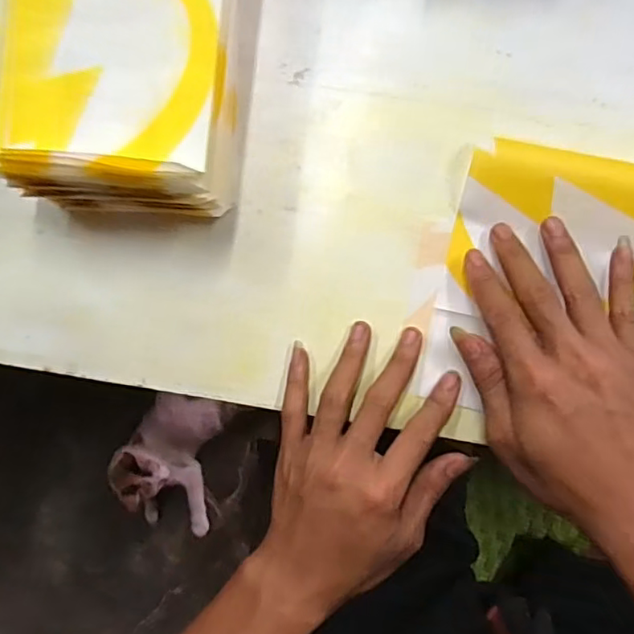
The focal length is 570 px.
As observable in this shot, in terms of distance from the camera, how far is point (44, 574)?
119.0 centimetres

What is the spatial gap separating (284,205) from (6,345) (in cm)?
21.2

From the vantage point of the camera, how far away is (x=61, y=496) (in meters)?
1.194

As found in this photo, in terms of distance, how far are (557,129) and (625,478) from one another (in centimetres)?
20.4

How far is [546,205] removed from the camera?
0.337 metres

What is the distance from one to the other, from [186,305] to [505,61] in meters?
0.250

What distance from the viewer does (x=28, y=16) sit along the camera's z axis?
31.6cm

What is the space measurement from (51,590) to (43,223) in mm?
1084

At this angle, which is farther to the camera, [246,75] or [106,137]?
[246,75]

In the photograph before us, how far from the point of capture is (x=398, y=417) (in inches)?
13.96

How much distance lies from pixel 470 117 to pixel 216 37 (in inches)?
6.22

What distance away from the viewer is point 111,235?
0.380 m

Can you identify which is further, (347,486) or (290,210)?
(290,210)

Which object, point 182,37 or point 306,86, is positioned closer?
point 182,37

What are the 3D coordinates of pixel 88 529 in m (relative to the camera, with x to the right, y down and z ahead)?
(-0.469, 0.439, 1.156)

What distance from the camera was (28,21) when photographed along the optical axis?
1.037ft

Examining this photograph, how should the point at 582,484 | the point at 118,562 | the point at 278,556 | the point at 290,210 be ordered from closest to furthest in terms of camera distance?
1. the point at 582,484
2. the point at 278,556
3. the point at 290,210
4. the point at 118,562

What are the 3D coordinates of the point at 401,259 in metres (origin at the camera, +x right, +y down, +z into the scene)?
(0.053, -0.036, 0.361)

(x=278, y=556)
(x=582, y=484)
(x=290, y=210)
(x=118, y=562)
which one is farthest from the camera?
(x=118, y=562)

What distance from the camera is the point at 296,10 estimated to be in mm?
371

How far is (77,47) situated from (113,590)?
3.541 ft

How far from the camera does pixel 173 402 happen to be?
0.995 m

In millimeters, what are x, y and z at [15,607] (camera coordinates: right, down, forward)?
(-636, 615, 1181)
